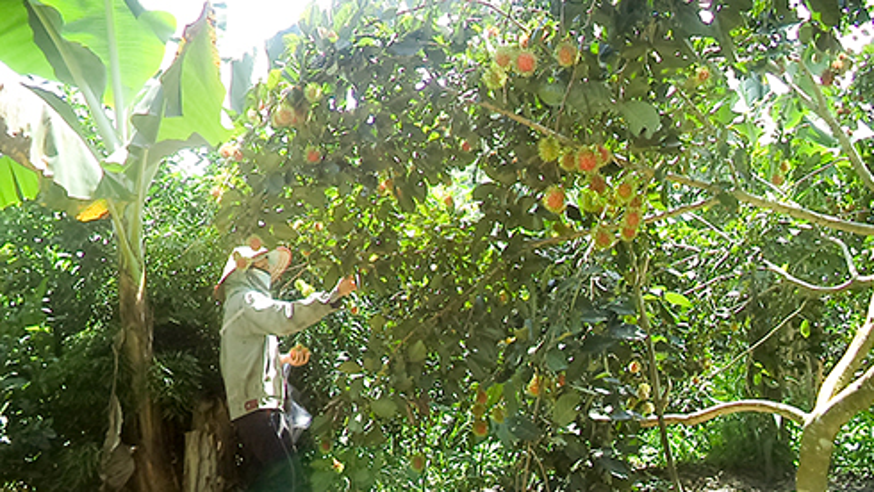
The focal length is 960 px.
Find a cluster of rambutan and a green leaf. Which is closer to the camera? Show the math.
Cluster of rambutan: pixel (594, 191), depth: about 300.1 cm
Green leaf: pixel (193, 90), depth: about 453.0 cm
Depths: 300.1 < 453.0
Answer: cluster of rambutan
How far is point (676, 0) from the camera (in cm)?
255.3
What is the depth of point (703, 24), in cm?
256.4
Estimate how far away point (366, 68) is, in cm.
299.4
